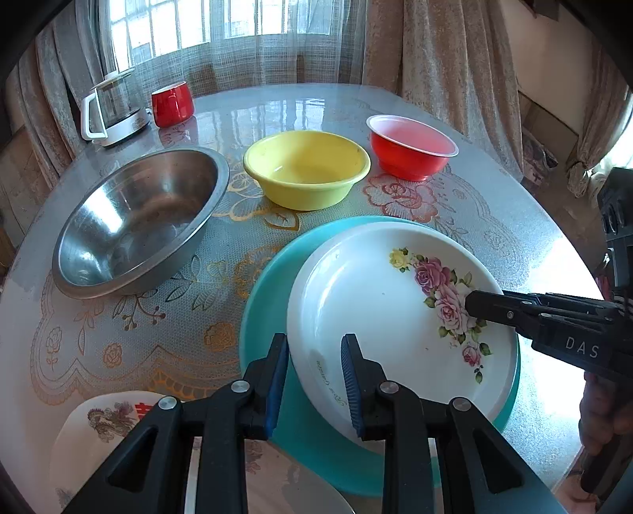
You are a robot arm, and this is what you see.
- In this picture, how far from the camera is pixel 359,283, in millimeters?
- Pixel 359,283 sits 160 millimeters from the camera.
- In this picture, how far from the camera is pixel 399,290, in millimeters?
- Pixel 399,290 sits 163 millimeters from the camera.
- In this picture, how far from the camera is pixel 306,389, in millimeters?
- Pixel 306,389 sits 103 millimeters from the camera.
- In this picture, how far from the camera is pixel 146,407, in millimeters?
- Pixel 146,407 sits 86 millimeters from the camera.
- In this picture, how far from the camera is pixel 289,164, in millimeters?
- Pixel 289,164 sits 247 millimeters from the camera.
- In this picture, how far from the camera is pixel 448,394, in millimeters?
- Pixel 448,394 sits 123 millimeters from the camera.
